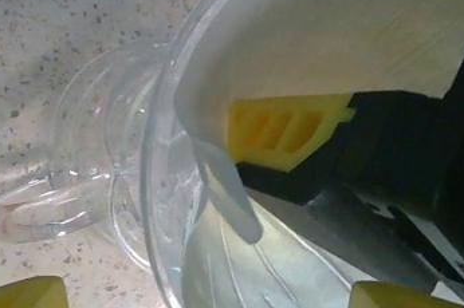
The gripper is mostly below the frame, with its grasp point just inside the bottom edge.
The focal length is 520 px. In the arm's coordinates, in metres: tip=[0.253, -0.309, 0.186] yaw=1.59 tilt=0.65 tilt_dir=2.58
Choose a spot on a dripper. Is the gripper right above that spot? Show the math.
Dripper: at (122, 198)
Going straight down, the gripper lands at: (69, 205)
Gap right in the image: about 0.026 m
Gap up in the image: about 0.003 m
Image right, in the arm's axes = (cos(yaw), sin(yaw)) = (cos(1.59), sin(1.59)) = (-0.019, 1.000)
Image up, in the arm's axes = (-sin(yaw), cos(yaw)) = (-1.000, -0.019)
Move = gap right * image right + gap up * image up = 0.026 * (-0.019, 1.000) + 0.003 * (-1.000, -0.019) = (-0.003, 0.026) m
New position = tip + move = (0.253, -0.309) + (-0.003, 0.026) = (0.250, -0.283) m
Length of the move = sqrt((-0.003)^2 + 0.026^2) = 0.026 m
Lined up (within 0.02 m)? 0.026 >= 0.02, so no
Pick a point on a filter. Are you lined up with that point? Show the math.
Filter: at (335, 15)
Going straight down, the gripper lands at: (69, 205)
Gap right in the image: about 0.035 m
Gap up in the image: about 0.058 m
Image right, in the arm's axes = (cos(yaw), sin(yaw)) = (cos(1.59), sin(1.59)) = (-0.019, 1.000)
Image up, in the arm's axes = (-sin(yaw), cos(yaw)) = (-1.000, -0.019)
Move = gap right * image right + gap up * image up = 0.035 * (-0.019, 1.000) + 0.058 * (-1.000, -0.019) = (-0.059, 0.034) m
New position = tip + move = (0.253, -0.309) + (-0.059, 0.034) = (0.194, -0.275) m
Length of the move = sqrt((-0.059)^2 + 0.034^2) = 0.068 m
Lined up (within 0.02 m)? 0.068 >= 0.02, so no
